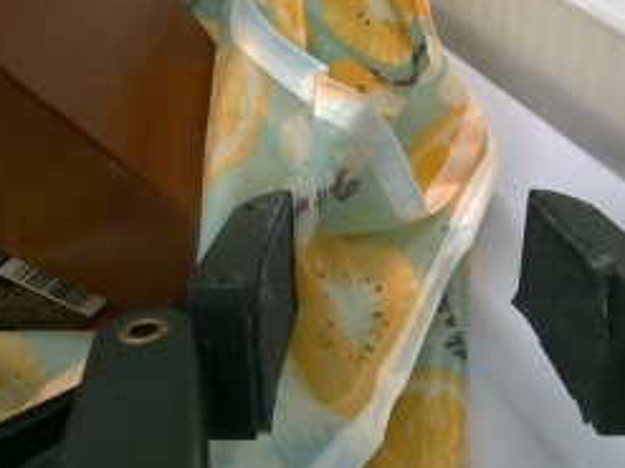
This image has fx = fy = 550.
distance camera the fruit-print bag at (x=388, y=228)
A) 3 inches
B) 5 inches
B)
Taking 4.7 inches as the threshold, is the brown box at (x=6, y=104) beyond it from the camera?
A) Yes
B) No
B)
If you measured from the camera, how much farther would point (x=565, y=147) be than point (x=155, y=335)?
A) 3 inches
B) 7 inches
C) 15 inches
A)
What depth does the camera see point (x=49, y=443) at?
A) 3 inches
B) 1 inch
A)
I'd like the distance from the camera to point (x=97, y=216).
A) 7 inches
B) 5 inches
B)
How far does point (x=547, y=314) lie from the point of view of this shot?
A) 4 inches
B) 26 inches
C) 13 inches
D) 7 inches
A)
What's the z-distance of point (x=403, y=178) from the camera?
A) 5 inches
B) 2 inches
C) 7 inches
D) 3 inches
A)
